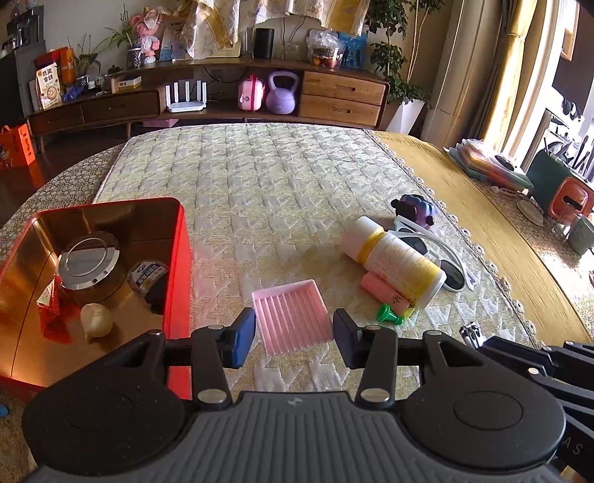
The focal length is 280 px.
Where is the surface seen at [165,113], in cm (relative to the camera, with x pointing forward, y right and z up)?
(141.6, -78.0, 81.2)

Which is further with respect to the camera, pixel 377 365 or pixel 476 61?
pixel 476 61

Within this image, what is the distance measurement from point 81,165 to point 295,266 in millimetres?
444

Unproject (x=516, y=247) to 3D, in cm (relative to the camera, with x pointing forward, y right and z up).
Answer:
(35.8, 37.5, 0.0)

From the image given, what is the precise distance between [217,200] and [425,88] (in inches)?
72.55

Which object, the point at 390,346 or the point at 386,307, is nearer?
the point at 390,346

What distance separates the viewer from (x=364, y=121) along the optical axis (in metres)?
1.540

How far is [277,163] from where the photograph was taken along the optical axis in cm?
42.2

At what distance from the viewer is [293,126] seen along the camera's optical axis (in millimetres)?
544

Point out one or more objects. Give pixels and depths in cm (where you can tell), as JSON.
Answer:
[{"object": "wooden TV cabinet", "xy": [334, 97], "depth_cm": 143.0}, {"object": "pink ribbed soap dish", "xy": [291, 316], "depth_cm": 15.6}, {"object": "red tin box", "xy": [184, 260]}]

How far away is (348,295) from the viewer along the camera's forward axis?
0.845 ft

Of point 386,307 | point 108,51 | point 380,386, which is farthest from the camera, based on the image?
point 108,51

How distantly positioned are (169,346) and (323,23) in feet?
5.889

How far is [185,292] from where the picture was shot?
213mm

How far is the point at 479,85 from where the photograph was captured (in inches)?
48.42

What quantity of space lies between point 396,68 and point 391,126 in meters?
0.408

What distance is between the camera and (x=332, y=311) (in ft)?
0.796

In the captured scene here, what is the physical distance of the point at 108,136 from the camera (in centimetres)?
146.8
